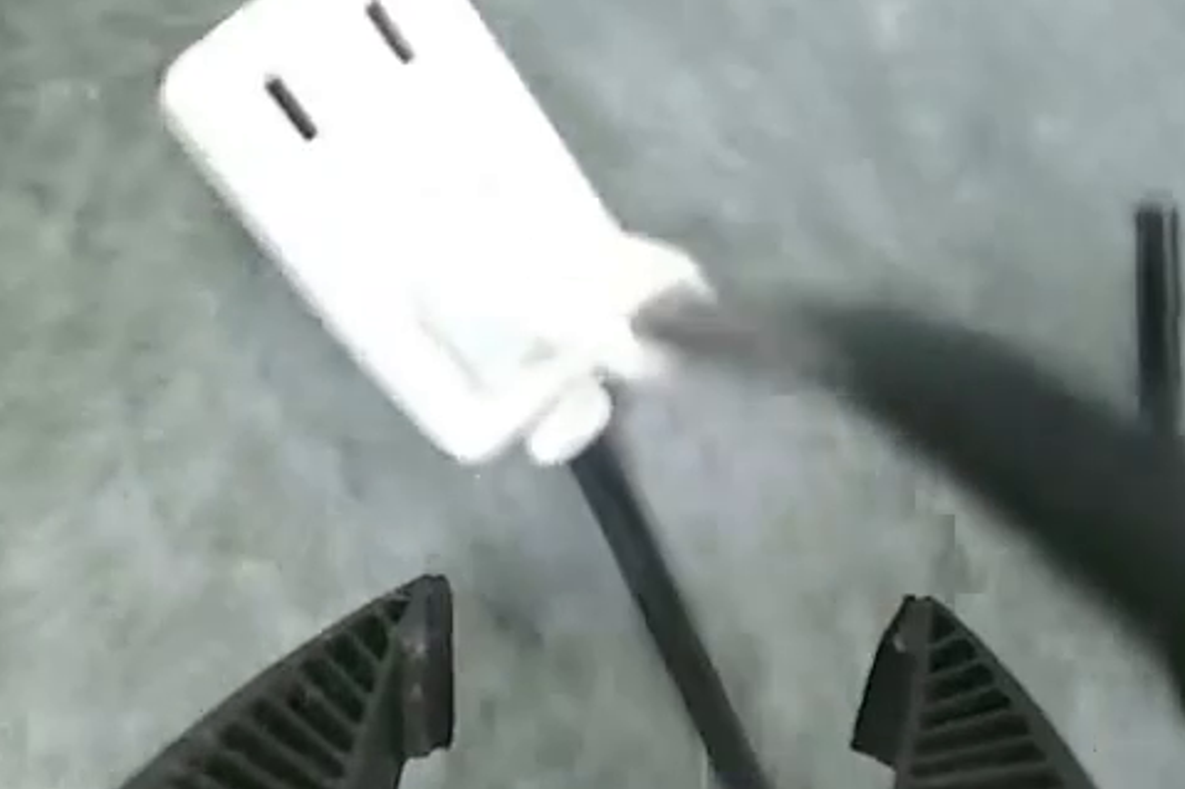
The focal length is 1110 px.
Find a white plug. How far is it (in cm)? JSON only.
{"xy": [352, 107], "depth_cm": 10.6}
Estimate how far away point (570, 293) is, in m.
0.11
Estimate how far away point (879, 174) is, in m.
0.14
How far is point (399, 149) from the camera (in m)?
0.11
